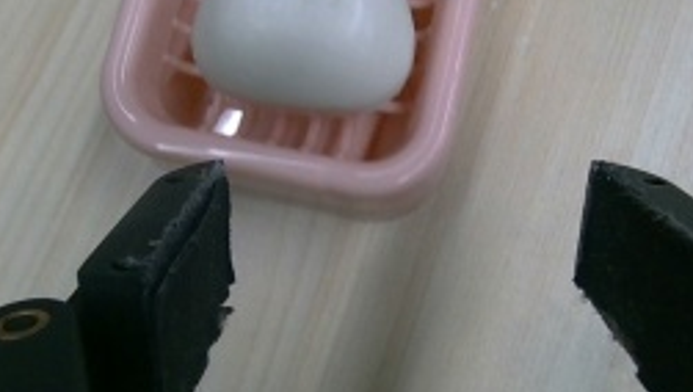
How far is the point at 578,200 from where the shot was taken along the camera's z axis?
0.530ft

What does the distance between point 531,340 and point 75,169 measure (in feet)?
0.440

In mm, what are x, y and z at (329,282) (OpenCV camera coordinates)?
(-4, 23, 162)

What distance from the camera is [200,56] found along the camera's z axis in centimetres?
13.5

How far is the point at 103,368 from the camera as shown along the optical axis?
2.81 inches

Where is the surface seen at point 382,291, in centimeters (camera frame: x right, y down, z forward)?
(1.0, 2.5, 16.1)

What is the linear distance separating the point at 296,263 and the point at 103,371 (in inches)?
3.68

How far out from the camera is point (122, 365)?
7.1 centimetres

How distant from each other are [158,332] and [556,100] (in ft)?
0.433

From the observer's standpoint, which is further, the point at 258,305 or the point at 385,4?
the point at 258,305

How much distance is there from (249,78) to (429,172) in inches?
1.76

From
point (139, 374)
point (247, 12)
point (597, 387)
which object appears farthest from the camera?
point (597, 387)

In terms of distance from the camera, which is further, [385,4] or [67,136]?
[67,136]

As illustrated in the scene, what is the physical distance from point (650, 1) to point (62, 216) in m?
0.179

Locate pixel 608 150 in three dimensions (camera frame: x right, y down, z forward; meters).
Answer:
(0.072, -0.013, 0.163)

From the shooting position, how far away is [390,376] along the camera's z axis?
158 millimetres

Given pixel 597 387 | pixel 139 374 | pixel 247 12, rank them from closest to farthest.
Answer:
pixel 139 374, pixel 247 12, pixel 597 387

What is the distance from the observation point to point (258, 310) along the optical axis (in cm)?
16.3

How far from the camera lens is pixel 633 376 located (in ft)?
0.506

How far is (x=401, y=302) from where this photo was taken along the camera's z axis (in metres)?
0.161

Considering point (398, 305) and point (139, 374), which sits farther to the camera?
point (398, 305)

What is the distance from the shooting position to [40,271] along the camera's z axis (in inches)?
6.61

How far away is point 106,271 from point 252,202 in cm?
9.9
